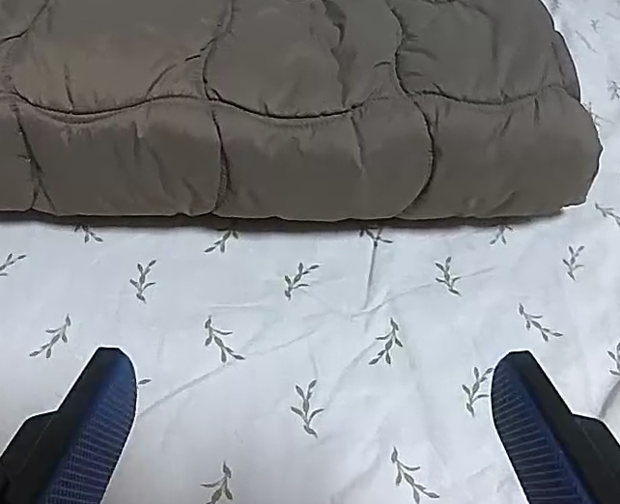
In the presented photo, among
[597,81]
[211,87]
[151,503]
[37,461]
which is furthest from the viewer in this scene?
[597,81]

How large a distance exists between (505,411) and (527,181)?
0.21 m

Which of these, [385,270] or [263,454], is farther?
[385,270]

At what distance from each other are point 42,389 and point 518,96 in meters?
0.26

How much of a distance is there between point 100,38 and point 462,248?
0.702ft

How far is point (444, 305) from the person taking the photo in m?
0.28

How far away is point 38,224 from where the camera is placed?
0.979 feet

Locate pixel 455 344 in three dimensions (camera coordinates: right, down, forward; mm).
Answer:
(68, 44, 272)

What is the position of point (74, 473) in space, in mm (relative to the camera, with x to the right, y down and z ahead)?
(-37, 35, 83)

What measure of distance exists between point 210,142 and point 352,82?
0.236 ft

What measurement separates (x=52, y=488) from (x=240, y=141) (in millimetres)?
204

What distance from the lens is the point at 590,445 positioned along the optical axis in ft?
0.27

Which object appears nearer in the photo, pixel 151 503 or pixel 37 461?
pixel 37 461

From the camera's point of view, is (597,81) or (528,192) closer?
(528,192)

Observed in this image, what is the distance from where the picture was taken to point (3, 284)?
269 millimetres

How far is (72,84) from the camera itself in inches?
9.89

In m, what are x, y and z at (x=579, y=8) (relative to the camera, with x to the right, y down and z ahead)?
(0.282, -0.248, 0.531)

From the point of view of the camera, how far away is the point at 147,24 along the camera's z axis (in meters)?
0.27

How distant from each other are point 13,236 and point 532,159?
0.28m

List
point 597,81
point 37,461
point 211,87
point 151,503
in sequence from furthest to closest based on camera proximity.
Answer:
point 597,81 → point 211,87 → point 151,503 → point 37,461

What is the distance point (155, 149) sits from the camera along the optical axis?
0.854 feet

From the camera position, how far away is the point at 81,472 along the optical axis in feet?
0.28

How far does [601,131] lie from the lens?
38.1 cm
